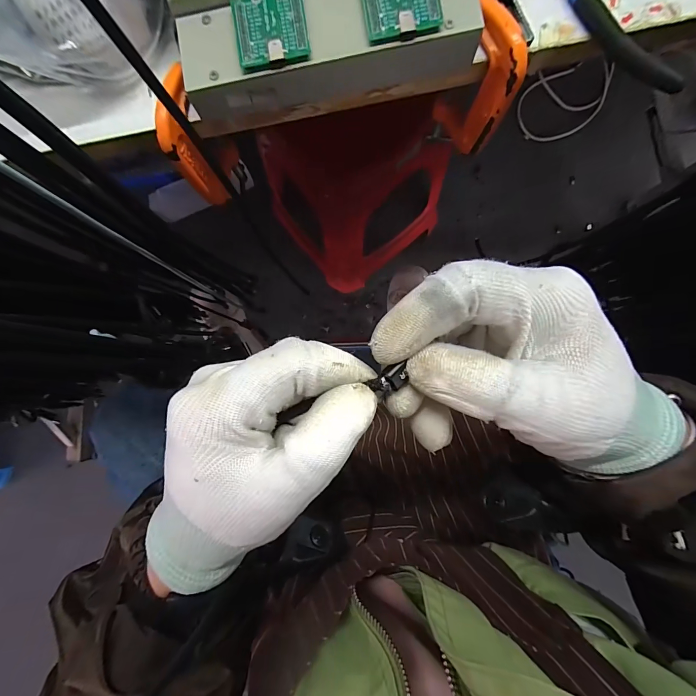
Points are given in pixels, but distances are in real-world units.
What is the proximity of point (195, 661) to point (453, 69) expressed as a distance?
1.150 ft

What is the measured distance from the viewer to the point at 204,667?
0.535 feet

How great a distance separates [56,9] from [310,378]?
242mm

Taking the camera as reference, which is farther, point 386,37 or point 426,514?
point 426,514

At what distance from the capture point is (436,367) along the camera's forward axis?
0.118m

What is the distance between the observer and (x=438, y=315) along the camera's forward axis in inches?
4.54

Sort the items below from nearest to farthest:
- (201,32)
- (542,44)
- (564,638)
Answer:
1. (564,638)
2. (201,32)
3. (542,44)

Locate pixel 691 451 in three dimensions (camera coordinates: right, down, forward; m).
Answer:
(0.130, 0.040, 0.136)

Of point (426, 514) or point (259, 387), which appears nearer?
point (259, 387)

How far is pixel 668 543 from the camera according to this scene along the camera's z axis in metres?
0.170

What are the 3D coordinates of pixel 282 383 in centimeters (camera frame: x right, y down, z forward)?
(-2.2, 1.2, 11.5)

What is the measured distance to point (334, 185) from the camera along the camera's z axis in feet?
2.240

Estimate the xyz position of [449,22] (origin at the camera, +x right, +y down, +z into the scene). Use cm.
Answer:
(5.4, -17.3, 18.7)

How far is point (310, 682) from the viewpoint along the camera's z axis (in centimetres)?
16.6

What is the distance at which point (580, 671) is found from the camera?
0.158m

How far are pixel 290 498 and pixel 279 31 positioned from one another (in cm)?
23.4

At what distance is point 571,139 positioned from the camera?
1010 mm

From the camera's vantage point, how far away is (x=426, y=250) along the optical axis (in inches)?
38.92

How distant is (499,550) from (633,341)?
20.7cm

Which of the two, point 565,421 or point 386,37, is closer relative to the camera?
point 565,421

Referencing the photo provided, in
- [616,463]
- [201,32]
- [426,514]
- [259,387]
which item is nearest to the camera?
[259,387]

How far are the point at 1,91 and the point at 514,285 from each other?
0.196 m

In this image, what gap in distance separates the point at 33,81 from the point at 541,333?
1.100ft
